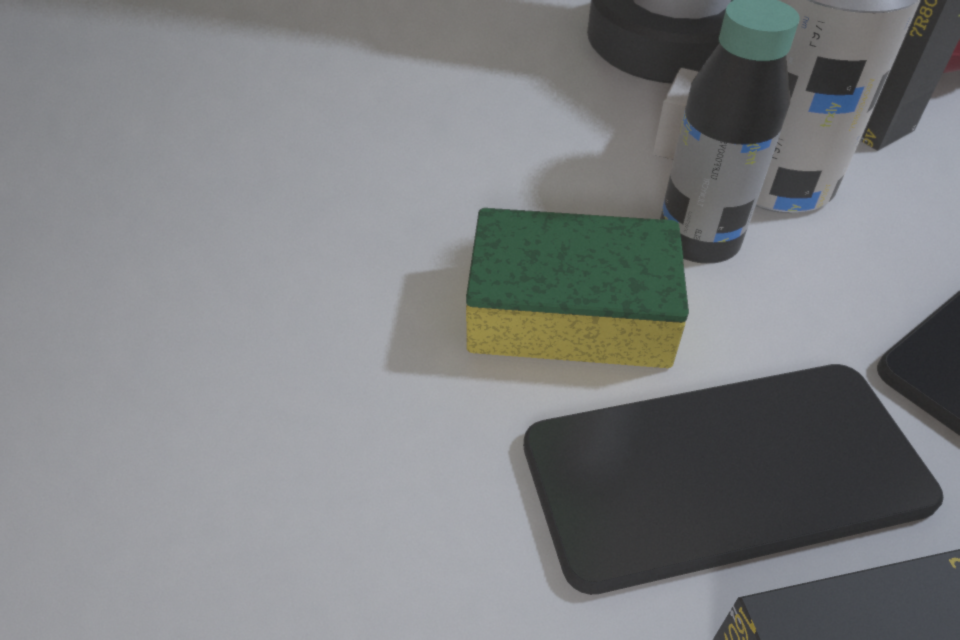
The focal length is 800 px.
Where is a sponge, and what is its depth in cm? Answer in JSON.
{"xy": [576, 288], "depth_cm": 34.5}
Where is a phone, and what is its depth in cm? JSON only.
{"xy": [722, 476], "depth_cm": 31.7}
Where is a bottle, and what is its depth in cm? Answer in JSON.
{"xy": [731, 130], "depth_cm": 35.2}
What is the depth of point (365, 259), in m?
0.411
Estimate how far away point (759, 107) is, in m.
0.344
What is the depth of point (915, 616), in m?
0.248
